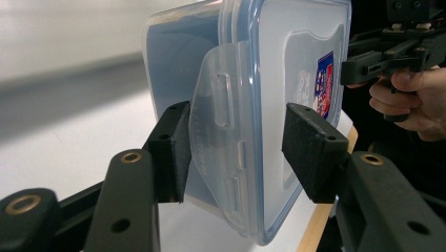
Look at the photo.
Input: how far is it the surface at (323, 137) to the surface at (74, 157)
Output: 0.179m
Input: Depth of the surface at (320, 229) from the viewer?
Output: 0.268m
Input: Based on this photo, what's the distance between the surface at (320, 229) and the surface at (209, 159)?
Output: 0.212m
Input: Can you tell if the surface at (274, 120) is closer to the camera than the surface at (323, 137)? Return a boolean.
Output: false
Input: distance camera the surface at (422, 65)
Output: 0.197m
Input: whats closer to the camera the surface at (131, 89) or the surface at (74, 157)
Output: the surface at (74, 157)
